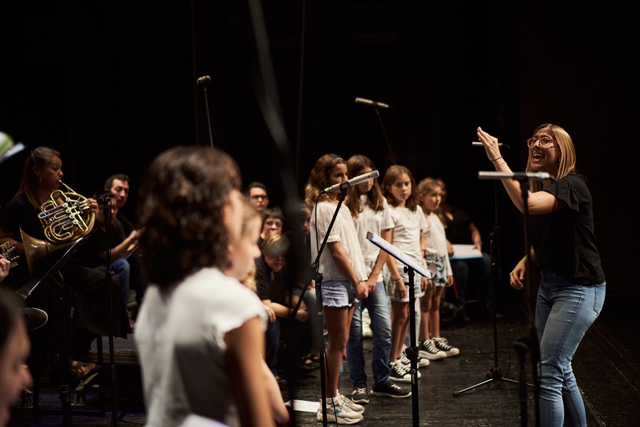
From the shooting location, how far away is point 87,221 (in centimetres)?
414

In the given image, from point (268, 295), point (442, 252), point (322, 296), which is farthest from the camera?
point (442, 252)

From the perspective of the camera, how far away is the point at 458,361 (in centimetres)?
543

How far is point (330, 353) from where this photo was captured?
13.2 ft

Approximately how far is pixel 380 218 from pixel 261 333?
326cm

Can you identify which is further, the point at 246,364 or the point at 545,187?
the point at 545,187

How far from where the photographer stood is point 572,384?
9.40ft

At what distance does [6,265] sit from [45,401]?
65.9 inches

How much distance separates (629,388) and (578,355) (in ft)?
3.13

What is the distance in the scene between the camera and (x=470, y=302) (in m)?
7.30

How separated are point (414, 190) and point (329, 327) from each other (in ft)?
5.52

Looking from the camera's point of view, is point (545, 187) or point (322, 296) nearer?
point (545, 187)

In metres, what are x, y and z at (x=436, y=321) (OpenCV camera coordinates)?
(1.12, 1.03, 5.82)

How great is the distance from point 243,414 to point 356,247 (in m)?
2.79

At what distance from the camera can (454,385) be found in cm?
473

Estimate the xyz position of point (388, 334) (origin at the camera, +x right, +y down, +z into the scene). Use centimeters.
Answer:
(49, 87, 437)

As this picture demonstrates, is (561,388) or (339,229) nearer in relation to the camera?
(561,388)

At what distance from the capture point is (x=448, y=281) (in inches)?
233

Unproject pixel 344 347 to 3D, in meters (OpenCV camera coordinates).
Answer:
(0.16, 0.90, 4.05)

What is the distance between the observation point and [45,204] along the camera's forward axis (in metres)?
3.96

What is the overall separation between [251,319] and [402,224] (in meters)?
3.76

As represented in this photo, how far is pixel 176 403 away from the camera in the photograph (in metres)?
1.32

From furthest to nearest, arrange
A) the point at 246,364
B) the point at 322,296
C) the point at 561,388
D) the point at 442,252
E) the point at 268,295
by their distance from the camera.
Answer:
the point at 442,252 > the point at 268,295 > the point at 322,296 > the point at 561,388 > the point at 246,364
